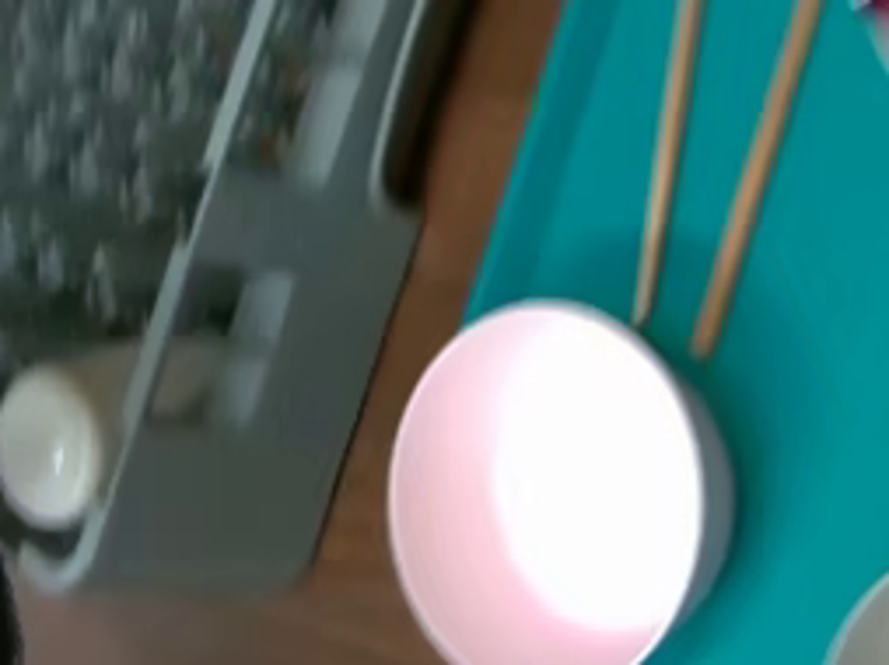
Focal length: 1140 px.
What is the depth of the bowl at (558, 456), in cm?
36.6
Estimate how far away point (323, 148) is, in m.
0.426
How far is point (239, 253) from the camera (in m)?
0.407
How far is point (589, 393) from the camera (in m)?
0.374
